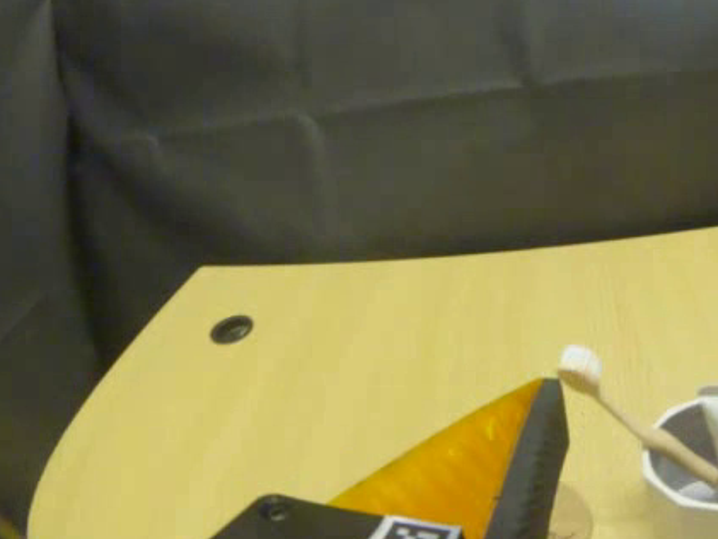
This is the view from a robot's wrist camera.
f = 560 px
How far back from the lens is the spot at (553, 229)? (Unit: centimeters) No need to be exact. Tell me briefly.
=> 68 cm from the camera.
How far is the wooden desktop @ (367, 362) from where the picture was taken? (Unit: centimeters) No need to be exact. Tell me briefly.
=> The wooden desktop @ (367, 362) sits about 54 cm away.
Which is the closer of the two, the round brown coaster @ (570, 531) or the white cup @ (696, 514)? Tell me briefly.
=> The white cup, I think.
how far away is the spot at (382, 214) from the camera in this shot
(Unit: centimeters) No need to be exact. Tell me briefly.
=> About 76 cm.
What's the range from the camera to the spot at (616, 524)? (Unit: centimeters) No need to be exact. Tell me briefly.
=> About 31 cm from the camera.
Pick the farther one: the spot at (444, 364) or the spot at (381, 128). Tell me briefly.
=> the spot at (381, 128)
